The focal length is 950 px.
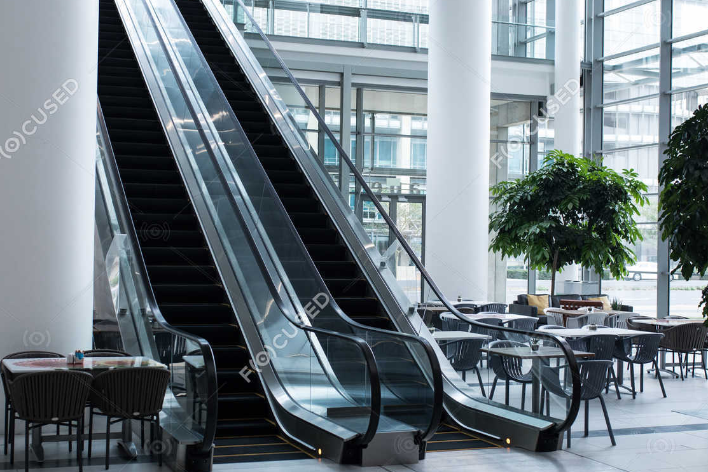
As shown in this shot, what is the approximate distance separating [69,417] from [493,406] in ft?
12.5

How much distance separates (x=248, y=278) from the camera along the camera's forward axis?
963cm

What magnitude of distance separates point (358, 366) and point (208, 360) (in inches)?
50.9

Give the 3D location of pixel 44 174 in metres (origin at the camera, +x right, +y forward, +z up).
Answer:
(-2.73, 8.34, 0.54)

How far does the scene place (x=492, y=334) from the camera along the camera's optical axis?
9862 mm

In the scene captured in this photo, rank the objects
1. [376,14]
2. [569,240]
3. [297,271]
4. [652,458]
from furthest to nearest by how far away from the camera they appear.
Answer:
[376,14]
[569,240]
[297,271]
[652,458]

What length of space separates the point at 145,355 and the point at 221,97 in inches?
188

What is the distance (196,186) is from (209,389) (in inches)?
189

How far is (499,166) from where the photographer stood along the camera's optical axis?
23.2m

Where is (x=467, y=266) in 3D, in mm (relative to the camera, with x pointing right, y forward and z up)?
(1793, 14957, -476)

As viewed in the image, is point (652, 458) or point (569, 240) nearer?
point (652, 458)

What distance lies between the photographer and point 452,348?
10008 millimetres

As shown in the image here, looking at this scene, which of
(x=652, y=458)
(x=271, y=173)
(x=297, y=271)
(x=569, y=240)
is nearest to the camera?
(x=652, y=458)

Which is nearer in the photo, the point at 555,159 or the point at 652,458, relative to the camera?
the point at 652,458

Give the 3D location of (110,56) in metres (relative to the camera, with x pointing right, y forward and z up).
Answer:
(-3.76, 14.63, 2.77)

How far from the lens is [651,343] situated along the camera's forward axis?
11383mm

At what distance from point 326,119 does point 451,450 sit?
1403cm

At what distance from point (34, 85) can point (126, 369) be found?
9.18 ft

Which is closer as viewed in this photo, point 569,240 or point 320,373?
point 320,373

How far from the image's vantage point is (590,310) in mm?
15432

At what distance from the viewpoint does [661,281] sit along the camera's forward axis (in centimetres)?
1931

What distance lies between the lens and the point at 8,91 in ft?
27.0

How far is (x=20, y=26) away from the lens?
8.22 meters
